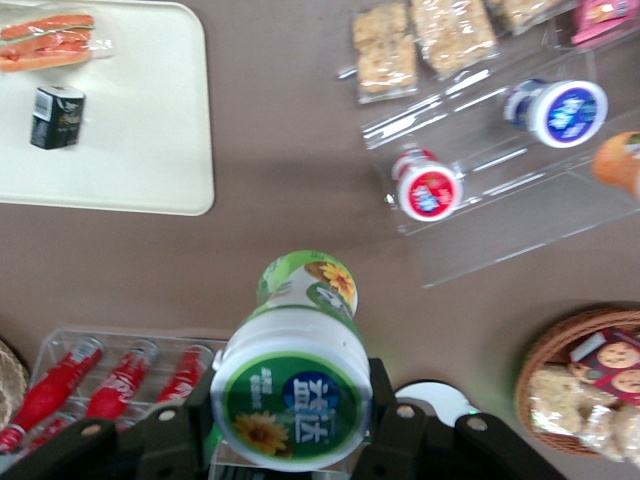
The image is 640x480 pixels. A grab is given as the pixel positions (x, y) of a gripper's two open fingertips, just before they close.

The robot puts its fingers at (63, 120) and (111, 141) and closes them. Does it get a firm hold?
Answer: No

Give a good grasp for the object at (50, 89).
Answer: [[29, 121], [90, 116]]

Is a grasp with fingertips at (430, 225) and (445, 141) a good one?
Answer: Yes

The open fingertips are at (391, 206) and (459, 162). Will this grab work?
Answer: Yes

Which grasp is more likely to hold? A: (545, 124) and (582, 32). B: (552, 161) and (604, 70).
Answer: B

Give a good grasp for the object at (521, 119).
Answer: [[536, 153], [571, 67]]

